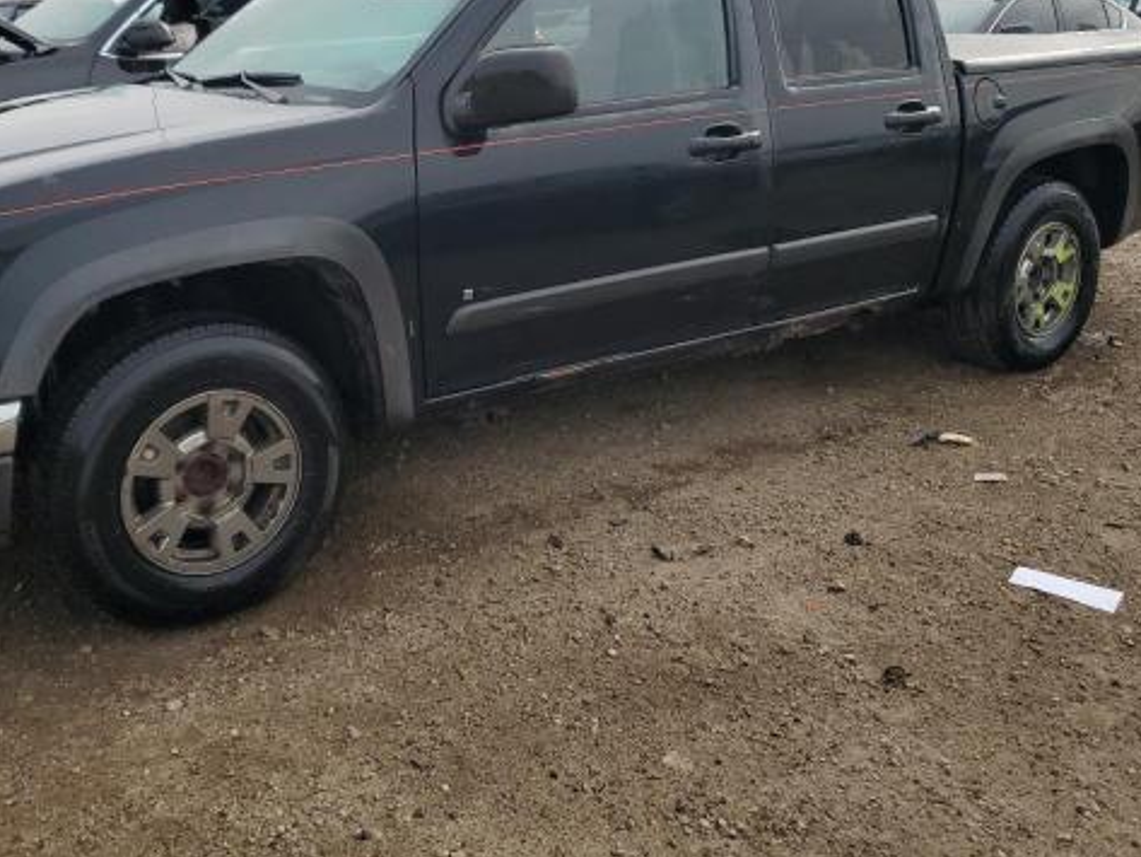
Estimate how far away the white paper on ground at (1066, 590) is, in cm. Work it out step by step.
Endpoints: (1010, 575), (1121, 604)
True size ≈ 31.6 cm
Size in pixels = √((1121 − 1010)² + (604 − 575)²) = 115 px
Focal length ≈ 1180 px
Depth = focal length × true size ÷ size in pixels = 1180 × 31.6 ÷ 115 = 324.2 cm
